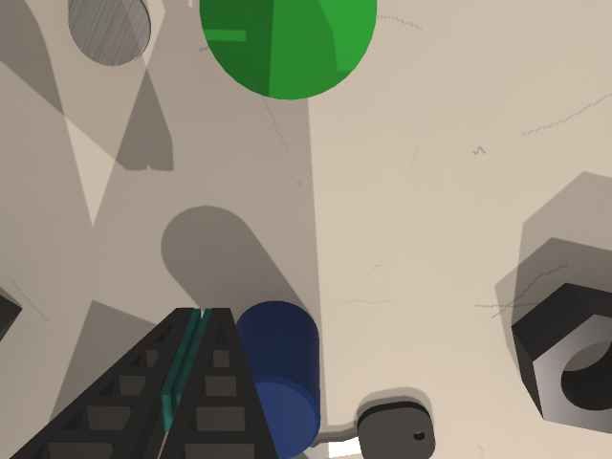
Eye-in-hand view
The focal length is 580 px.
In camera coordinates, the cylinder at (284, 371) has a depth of 151 millimetres.
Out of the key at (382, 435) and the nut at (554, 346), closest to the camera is the nut.
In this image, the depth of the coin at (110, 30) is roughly 155 millimetres.
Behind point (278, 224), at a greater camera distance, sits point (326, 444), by 27 millimetres.
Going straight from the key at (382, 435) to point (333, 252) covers 71 millimetres.
